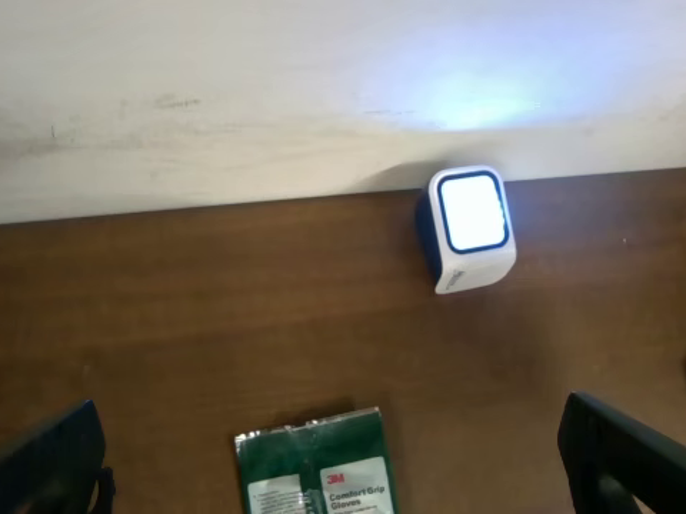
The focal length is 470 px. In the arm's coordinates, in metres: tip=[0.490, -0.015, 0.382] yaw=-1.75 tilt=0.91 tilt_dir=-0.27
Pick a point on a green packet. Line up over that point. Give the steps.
Green packet: at (315, 466)
Spot straight below the gripper: (284, 467)
Offset right in the image ≈ 0.029 m
Offset up in the image ≈ 0.002 m
Image right, in the arm's axes = (cos(yaw), sin(yaw)) = (cos(-1.75), sin(-1.75)) = (-0.178, -0.984)
Image up, in the arm's axes = (-sin(yaw), cos(yaw)) = (0.984, -0.178)
Move = offset right × image right + offset up × image up = 0.029 × (-0.178, -0.984) + 0.002 × (0.984, -0.178) = (-0.003, -0.029) m
Goal = tip + move = (0.490, -0.015) + (-0.003, -0.029) = (0.487, -0.044) m
Length of the move = √((-0.003)² + (-0.029)²) = 0.029 m
Lined up to begin with (within 0.02 m)? 0.029 ≥ 0.02, so no
